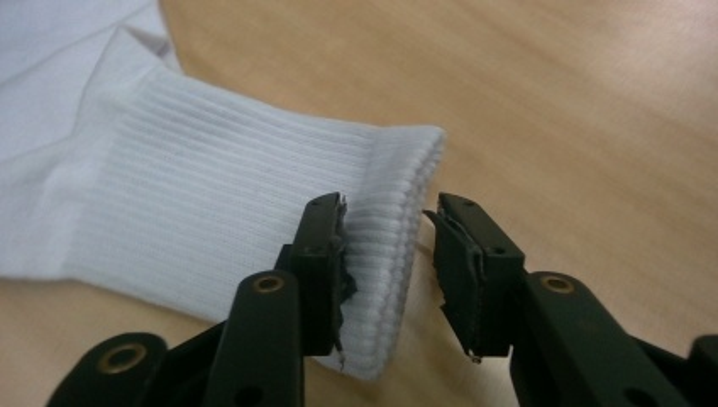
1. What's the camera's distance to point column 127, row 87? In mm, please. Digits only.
147
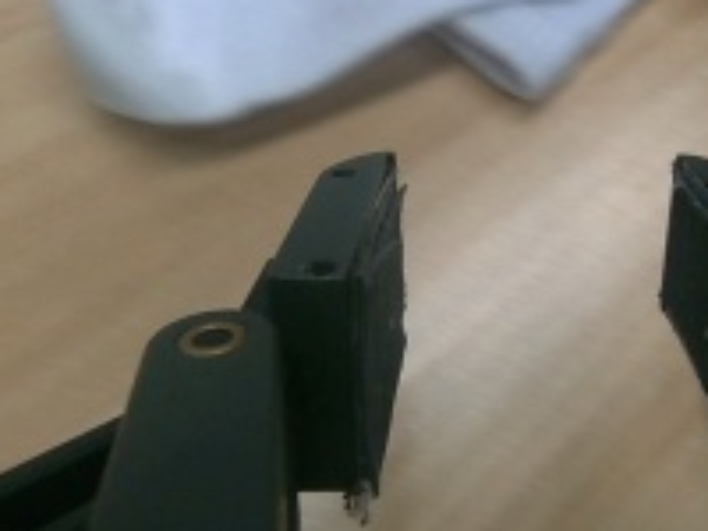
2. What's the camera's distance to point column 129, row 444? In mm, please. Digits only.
66
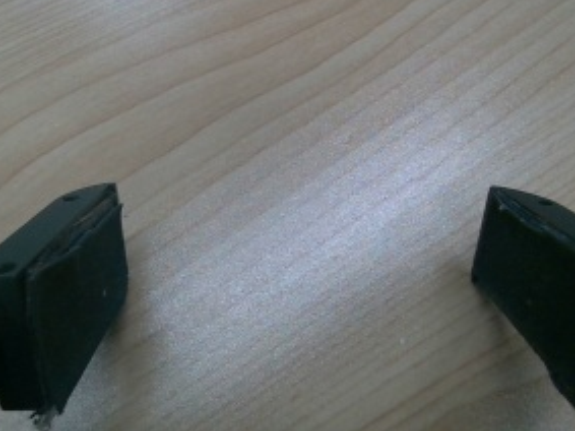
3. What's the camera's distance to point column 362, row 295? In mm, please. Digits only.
102
